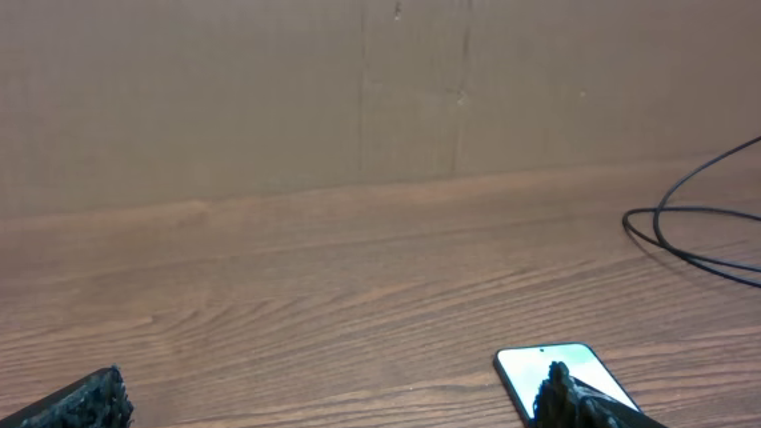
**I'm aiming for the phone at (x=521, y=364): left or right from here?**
right

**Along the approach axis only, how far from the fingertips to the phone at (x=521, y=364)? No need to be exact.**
17 cm

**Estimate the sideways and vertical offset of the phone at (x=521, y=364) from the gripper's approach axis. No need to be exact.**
right by 13 cm / down by 15 cm

